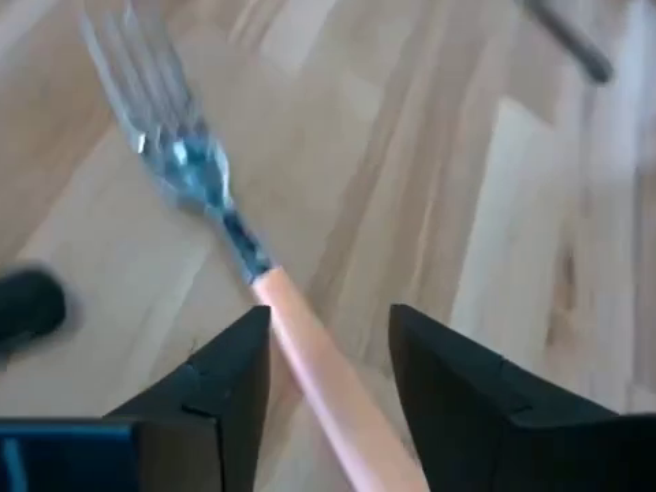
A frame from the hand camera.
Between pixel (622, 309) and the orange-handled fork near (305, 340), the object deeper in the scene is pixel (622, 309).
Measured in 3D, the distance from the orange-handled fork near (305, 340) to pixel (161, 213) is 2 inches.
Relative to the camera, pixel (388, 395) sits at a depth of 6 inches.
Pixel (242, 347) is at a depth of 3 inches.
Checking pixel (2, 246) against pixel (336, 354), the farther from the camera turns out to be pixel (336, 354).
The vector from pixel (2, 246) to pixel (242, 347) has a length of 3 inches.
